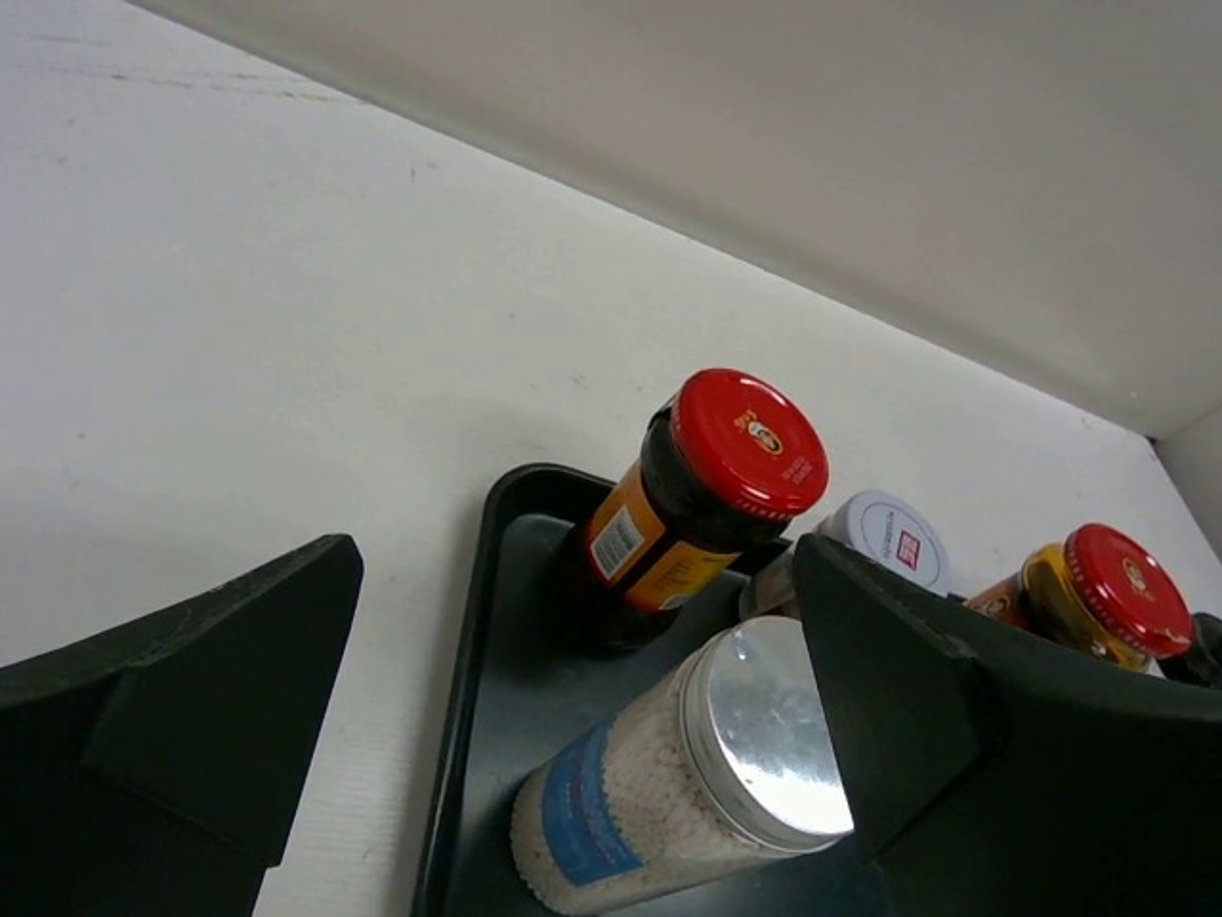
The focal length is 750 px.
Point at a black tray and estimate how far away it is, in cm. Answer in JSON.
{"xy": [524, 698], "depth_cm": 32.5}
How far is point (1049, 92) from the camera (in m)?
0.55
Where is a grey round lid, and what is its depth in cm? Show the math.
Location: (757, 736)
Edge pixels: (729, 631), (787, 851)
Span in pixels = sqrt((787 - 729)^2 + (851 - 631)^2) = 228 px
Physical span: about 5.4 cm
Distance = focal length * physical span / span in pixels = 750 * 5.4 / 228 = 17.8 cm
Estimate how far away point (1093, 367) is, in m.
0.76
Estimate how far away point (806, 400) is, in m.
0.55
